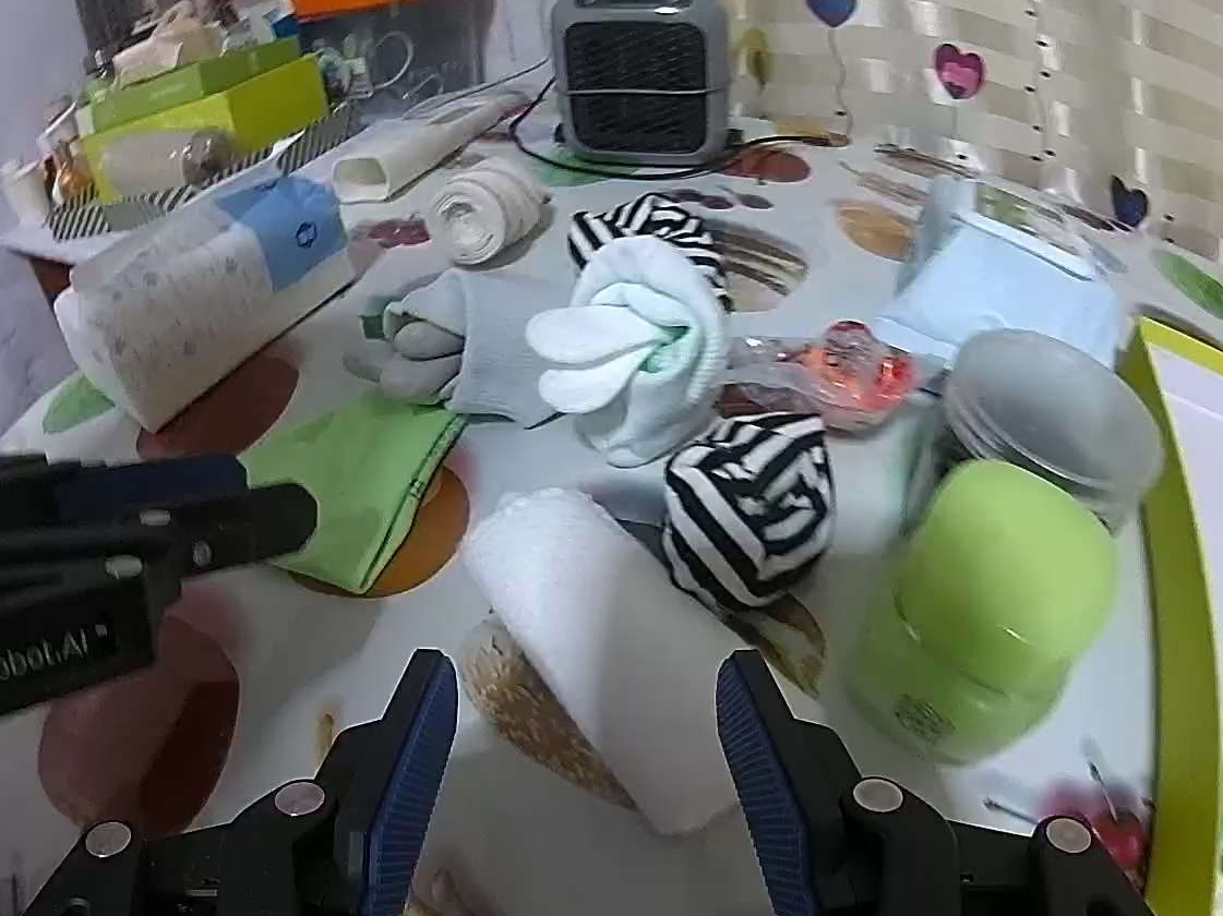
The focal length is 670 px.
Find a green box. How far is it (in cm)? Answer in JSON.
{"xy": [212, 75], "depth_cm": 45.5}
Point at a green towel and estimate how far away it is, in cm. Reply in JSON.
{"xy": [363, 459], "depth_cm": 22.7}
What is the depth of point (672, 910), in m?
0.129
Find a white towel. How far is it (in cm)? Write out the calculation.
Location: (630, 655)
Endpoints: (557, 699), (688, 599)
Apparent size = √((688 - 557)² + (699 - 599)²) = 165 px
Actual size ≈ 4.1 cm
Depth = focal length × actual size / apparent size = 670 × 4.1 / 165 = 16.6 cm
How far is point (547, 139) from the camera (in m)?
0.494
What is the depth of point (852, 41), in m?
0.443
